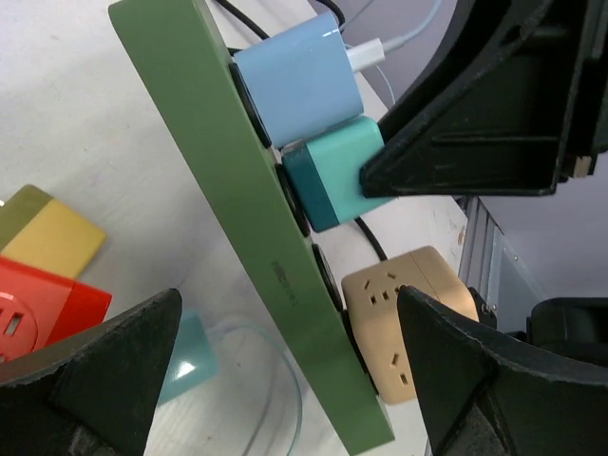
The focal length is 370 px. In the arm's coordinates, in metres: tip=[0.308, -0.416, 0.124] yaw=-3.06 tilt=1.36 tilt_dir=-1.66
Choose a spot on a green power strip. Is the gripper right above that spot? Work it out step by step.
Green power strip: pixel (174, 45)
Spot straight below the gripper: (260, 303)
Gap right in the picture ≈ -0.067 m
Gap up in the picture ≈ 0.068 m
Picture right, in the arm's axes = (cos(yaw), sin(yaw)) = (cos(-3.06), sin(-3.06)) = (-0.997, -0.082)
Picture up, in the arm's axes = (-sin(yaw), cos(yaw)) = (0.082, -0.997)
Move = gap right × picture right + gap up × picture up = -0.067 × (-0.997, -0.082) + 0.068 × (0.082, -0.997) = (0.072, -0.062) m
New position = tip + move = (0.308, -0.416) + (0.072, -0.062) = (0.380, -0.478) m
Distance to move = √(0.072² + (-0.062)²) = 0.095 m
Lined up (within 0.02 m)? 0.095 ≥ 0.02, so no
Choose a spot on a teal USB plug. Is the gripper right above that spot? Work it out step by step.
Teal USB plug: pixel (324, 165)
Spot straight below the gripper: (260, 303)
Gap right in the picture ≈ 0.003 m
Gap up in the picture ≈ 0.053 m
Picture right, in the arm's axes = (cos(yaw), sin(yaw)) = (cos(-3.06), sin(-3.06)) = (-0.997, -0.082)
Picture up, in the arm's axes = (-sin(yaw), cos(yaw)) = (0.082, -0.997)
Move = gap right × picture right + gap up × picture up = 0.003 × (-0.997, -0.082) + 0.053 × (0.082, -0.997) = (0.001, -0.053) m
New position = tip + move = (0.308, -0.416) + (0.001, -0.053) = (0.309, -0.469) m
Distance to move = √(0.001² + (-0.053)²) = 0.053 m
Lined up (within 0.02 m)? 0.053 ≥ 0.02, so no
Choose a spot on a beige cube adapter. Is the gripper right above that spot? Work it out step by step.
Beige cube adapter: pixel (370, 289)
Spot straight below the gripper: (260, 303)
Gap right in the picture ≈ 0.058 m
Gap up in the picture ≈ 0.014 m
Picture right, in the arm's axes = (cos(yaw), sin(yaw)) = (cos(-3.06), sin(-3.06)) = (-0.997, -0.082)
Picture up, in the arm's axes = (-sin(yaw), cos(yaw)) = (0.082, -0.997)
Move = gap right × picture right + gap up × picture up = 0.058 × (-0.997, -0.082) + 0.014 × (0.082, -0.997) = (-0.057, -0.019) m
New position = tip + move = (0.308, -0.416) + (-0.057, -0.019) = (0.251, -0.435) m
Distance to move = √((-0.057)² + (-0.019)²) = 0.060 m
Lined up (within 0.02 m)? 0.060 ≥ 0.02, so no
